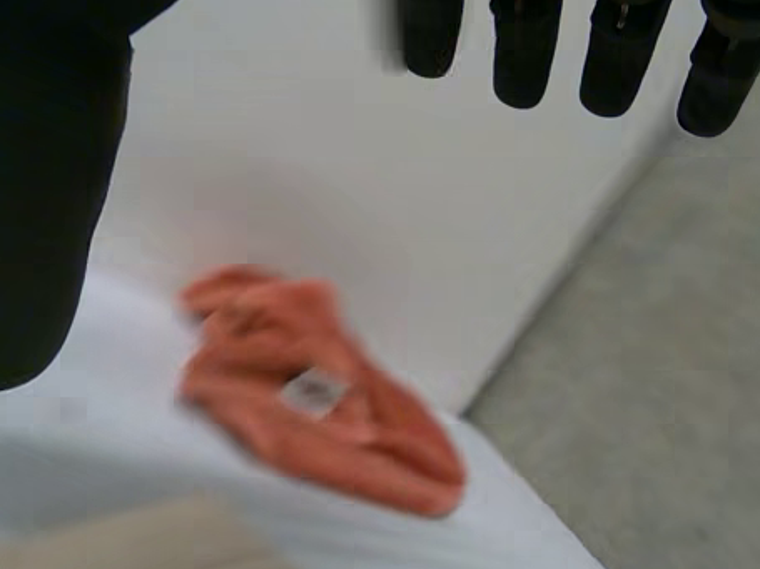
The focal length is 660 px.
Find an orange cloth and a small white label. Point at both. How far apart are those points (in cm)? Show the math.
Orange cloth: at (380, 448), depth ≈ 57.2 cm
Small white label: at (313, 394), depth ≈ 52.2 cm
Gap across the image ≈ 7.2 cm
Depth gap = 57.2 - 52.2 = 5.0 cm
Straight-line distance = sqrt(gap across the image^2 + depth gap^2) = sqrt(7.2^2 + 5.0^2) = 8.8 cm
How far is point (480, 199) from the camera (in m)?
0.791
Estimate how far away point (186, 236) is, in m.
0.653
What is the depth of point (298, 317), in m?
0.528
